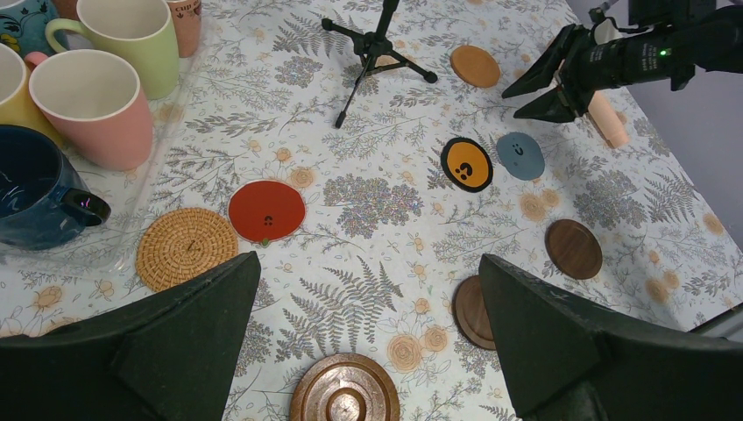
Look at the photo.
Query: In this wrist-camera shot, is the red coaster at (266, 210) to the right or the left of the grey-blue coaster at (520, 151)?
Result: left
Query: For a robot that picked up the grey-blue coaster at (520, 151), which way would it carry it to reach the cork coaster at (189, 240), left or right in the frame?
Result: left
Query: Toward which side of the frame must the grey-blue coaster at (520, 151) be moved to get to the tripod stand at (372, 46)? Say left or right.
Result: left
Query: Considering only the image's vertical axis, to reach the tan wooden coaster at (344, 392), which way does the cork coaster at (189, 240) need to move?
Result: down
